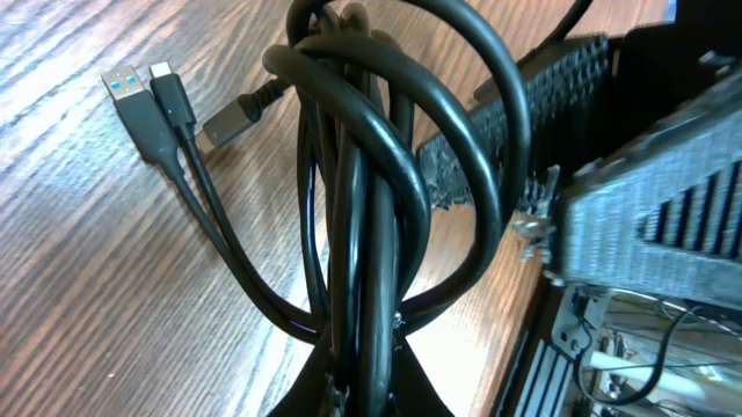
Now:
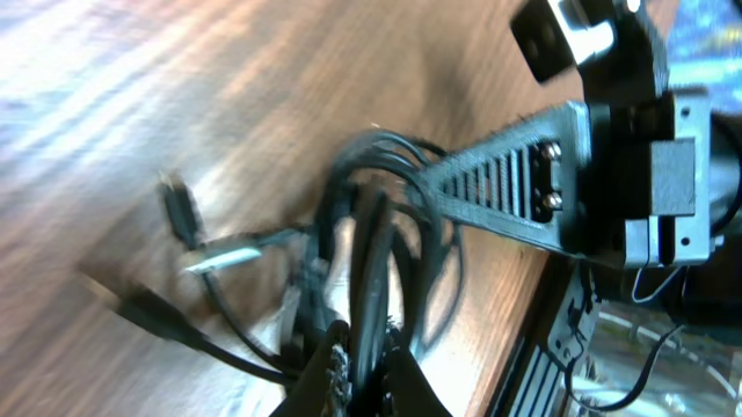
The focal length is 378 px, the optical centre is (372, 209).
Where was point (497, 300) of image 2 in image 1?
[494, 294]
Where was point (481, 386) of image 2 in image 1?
[483, 386]
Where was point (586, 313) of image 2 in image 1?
[592, 301]
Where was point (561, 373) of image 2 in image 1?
[570, 365]
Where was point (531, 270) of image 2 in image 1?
[531, 258]
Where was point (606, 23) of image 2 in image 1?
out of view
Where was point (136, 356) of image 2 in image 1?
[78, 396]
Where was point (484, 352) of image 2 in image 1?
[483, 350]
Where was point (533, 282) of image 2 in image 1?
[535, 270]
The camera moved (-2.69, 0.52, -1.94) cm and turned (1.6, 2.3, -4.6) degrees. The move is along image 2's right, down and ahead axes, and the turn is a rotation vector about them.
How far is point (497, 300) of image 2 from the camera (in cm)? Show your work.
In image 1: (494, 294)
Lens distortion: small
With the camera's turn undone = (494, 294) rotated by (-1.6, -2.3, 4.6) degrees = (471, 313)
Disparity in x = 471 - 497 = -26 px
Pixels from centre = 471 - 372 = 99 px
Depth = (focal length * move right - pixels from centre * move ahead) / disparity = (378 * (-2.69) - 99 * (-1.94)) / (-26) = (-1016.82 - (-192.06)) / (-26) = -824.76 / (-26) = 31.7 cm
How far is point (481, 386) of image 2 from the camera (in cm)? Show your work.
In image 1: (483, 386)
Lens distortion: small
With the camera's turn undone = (483, 386) rotated by (-1.6, -2.3, 4.6) degrees = (453, 405)
Disparity in x = 453 - 481 = -28 px
Pixels from centre = 453 - 372 = 81 px
Depth = (focal length * move right - pixels from centre * move ahead) / disparity = (378 * (-2.69) - 81 * (-1.94)) / (-28) = (-1016.82 - (-157.14)) / (-28) = -859.68 / (-28) = 30.7 cm
